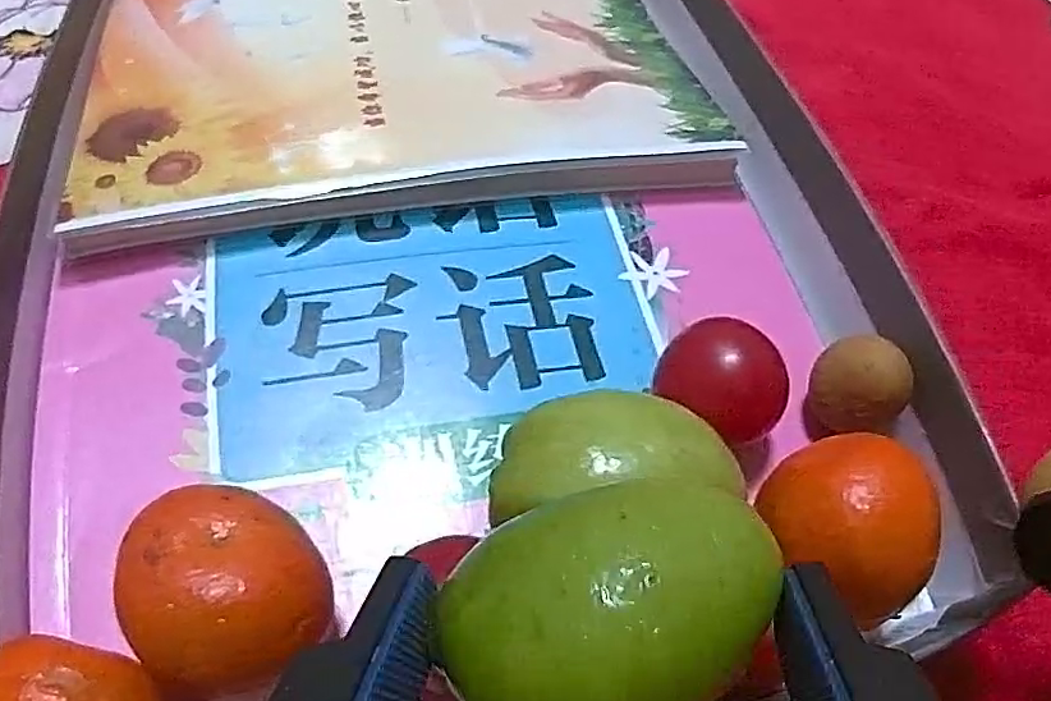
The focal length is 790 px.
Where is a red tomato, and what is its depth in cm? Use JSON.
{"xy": [721, 376], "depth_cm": 17.3}
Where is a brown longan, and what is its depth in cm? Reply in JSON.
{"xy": [859, 380], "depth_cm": 18.6}
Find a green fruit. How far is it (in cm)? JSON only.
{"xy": [610, 631], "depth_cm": 9.6}
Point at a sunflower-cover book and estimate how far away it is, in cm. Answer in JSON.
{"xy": [389, 85], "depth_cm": 22.4}
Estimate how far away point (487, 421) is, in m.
0.18
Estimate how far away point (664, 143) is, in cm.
22.8
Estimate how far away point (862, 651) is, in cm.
9.2
